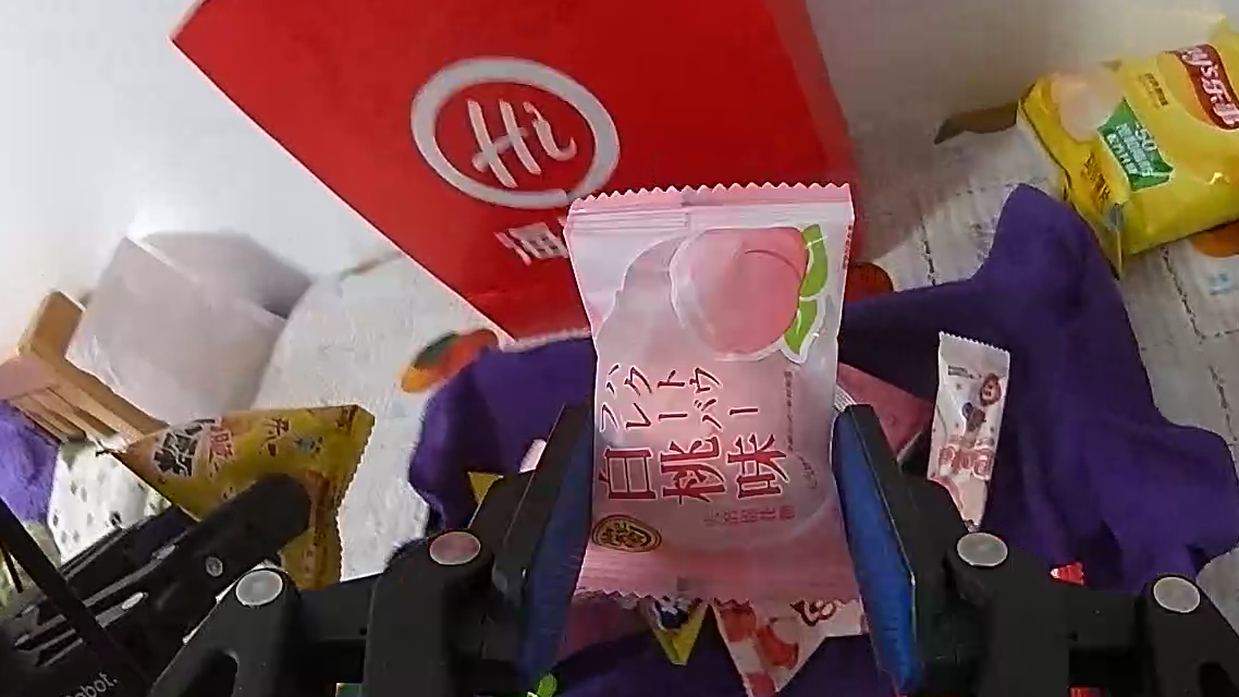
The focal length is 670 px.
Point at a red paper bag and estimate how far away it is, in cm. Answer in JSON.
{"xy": [544, 8], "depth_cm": 20.3}
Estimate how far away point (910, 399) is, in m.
0.256
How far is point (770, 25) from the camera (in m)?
0.215
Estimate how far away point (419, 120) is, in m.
0.242
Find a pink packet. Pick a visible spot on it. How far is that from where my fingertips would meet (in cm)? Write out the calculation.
Where the fingertips would meet: pixel (724, 435), depth ≈ 12.9 cm
Pink packet: pixel (714, 292), depth ≈ 11.3 cm
Ahead = object depth − fingertip depth = 11.3 − 12.9 = -1.6 cm
Right of the fingertips ≈ -0.2 cm
Down from the fingertips ≈ -3.0 cm
Distance = √(ahead² + right² + down²) = √((-1.6)² + (-0.2)² + (-3.0)²) = 3.4 cm
